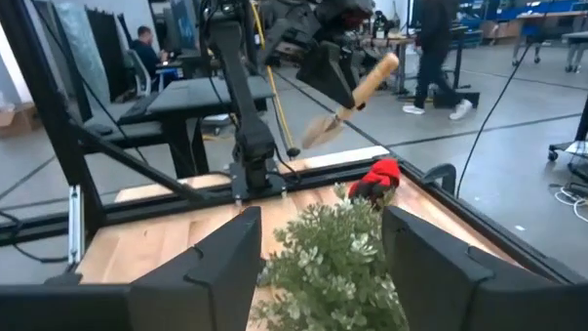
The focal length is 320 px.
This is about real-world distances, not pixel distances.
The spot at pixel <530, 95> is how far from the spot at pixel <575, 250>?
It's about 3.49 m.

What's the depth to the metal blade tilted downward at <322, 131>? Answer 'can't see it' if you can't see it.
The metal blade tilted downward at <322, 131> sits about 0.40 m away.

